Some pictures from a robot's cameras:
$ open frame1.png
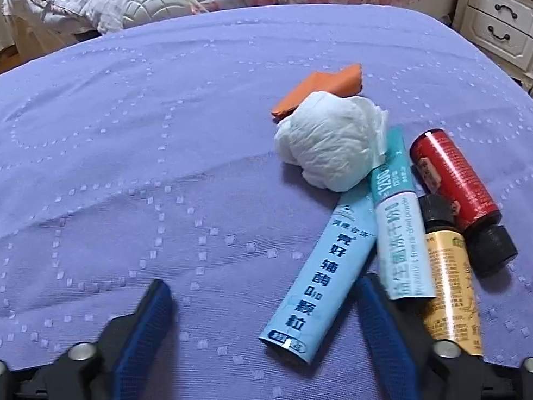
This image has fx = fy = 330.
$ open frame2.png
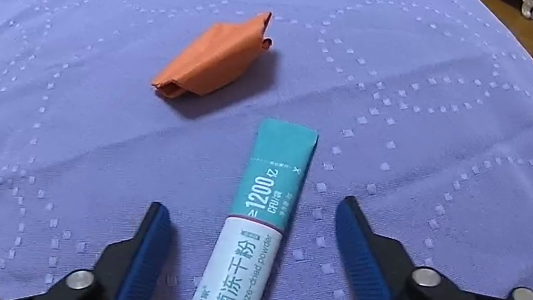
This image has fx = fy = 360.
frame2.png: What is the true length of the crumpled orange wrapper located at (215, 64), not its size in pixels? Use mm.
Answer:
roughly 61 millimeters
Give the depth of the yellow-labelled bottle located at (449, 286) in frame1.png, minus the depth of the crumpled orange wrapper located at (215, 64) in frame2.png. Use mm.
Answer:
-51 millimeters
